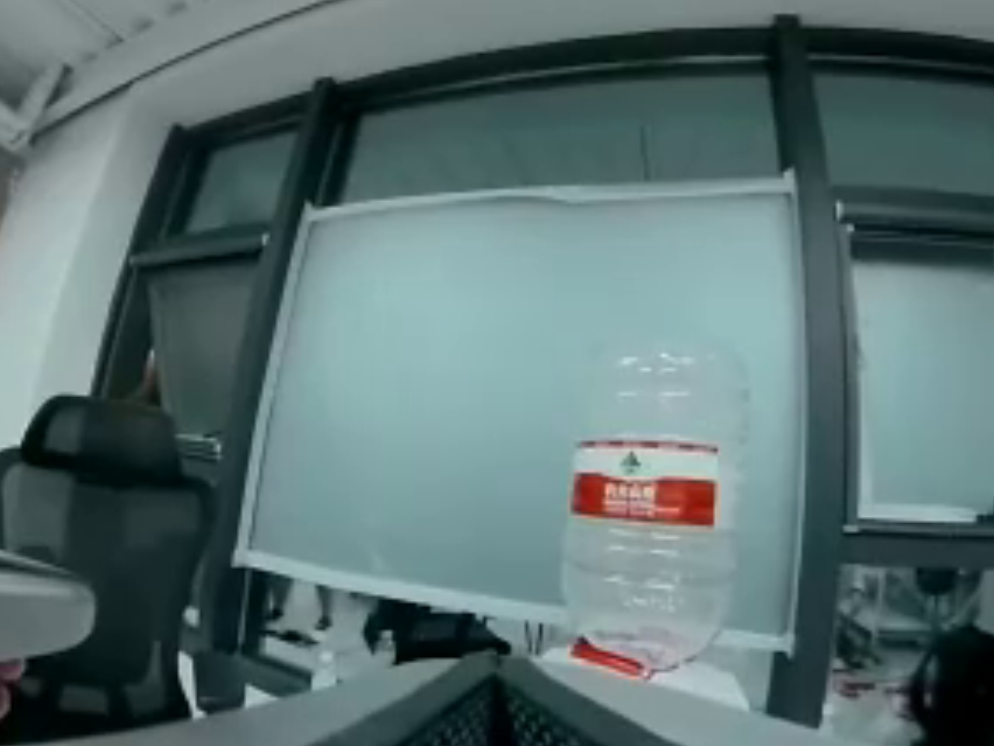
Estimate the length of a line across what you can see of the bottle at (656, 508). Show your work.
Real size ~ 20.0 cm
Edges: (571, 502), (731, 514)
Apparent size = sqrt((731 - 571)**2 + (514 - 502)**2) = 160 px
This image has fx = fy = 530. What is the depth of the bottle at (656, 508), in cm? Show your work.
Distance = focal length * real size / apparent size = 530 * 20.0 / 160 = 66.2 cm
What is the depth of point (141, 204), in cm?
195.3
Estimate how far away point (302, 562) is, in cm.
149.7
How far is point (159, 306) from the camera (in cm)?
191.0
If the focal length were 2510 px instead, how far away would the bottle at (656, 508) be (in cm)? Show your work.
Distance = focal length * real size / apparent size = 2510 * 20.0 / 160 = 313.8 cm
